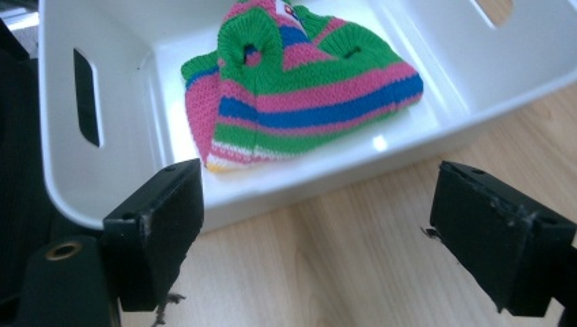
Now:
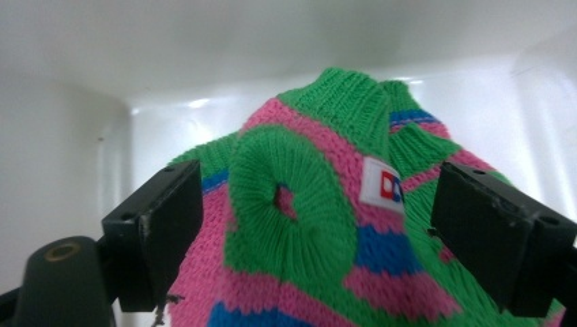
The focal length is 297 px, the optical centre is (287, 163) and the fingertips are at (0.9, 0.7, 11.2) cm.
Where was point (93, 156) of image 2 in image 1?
[135, 78]
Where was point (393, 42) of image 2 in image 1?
out of view
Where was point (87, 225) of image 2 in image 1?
[137, 116]
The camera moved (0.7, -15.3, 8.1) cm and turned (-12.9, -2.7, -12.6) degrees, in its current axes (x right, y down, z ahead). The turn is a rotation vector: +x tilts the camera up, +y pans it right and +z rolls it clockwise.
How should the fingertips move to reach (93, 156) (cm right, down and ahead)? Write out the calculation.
Match in image 1: (135, 78)
Lens distortion: small
Without the rotation = (135, 78) rotated by (12.9, 2.7, 12.6) degrees = (168, -31)
Shift in y = -31 - 156 = -187 px
Pixels from centre = -31 - 163 = -194 px
Depth = (focal length * move down - pixels from centre * move ahead) / shift = (297 * (-15.3) - (-194) * 8.1) / (-187) = (-4544.1 - (-1571.4)) / (-187) = -2972.7 / (-187) = 15.9 cm
Right of the camera = (x - centre x) * depth / focal length = (93 - 287) * 15.9 / 297 = -10.4 cm
Down from the camera = (y - centre y) * depth / focal length = (156 - 163) * 15.9 / 297 = -0.4 cm
Offset = (right, down, depth) - fingertips = (-10.4, -0.4, 15.9) - (0.9, 0.7, 11.2) = (-11.3, -1.1, 4.7) cm
Between the fingers? no
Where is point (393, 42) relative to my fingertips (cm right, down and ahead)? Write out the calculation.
Match in image 1: out of view, so can't triangulate
Estimated depth ~ 13.8 cm
Right of the camera = (x - centre x) * depth / focal length = (393 - 287) * 13.8 / 297 = 4.9 cm
Down from the camera = (y - centre y) * depth / focal length = (42 - 163) * 13.8 / 297 = -5.6 cm
Offset = (right, down, depth) - fingertips = (4.9, -5.6, 13.8) - (0.9, 0.7, 11.2) = (4.0, -6.3, 2.6) cm
Between the fingers? no
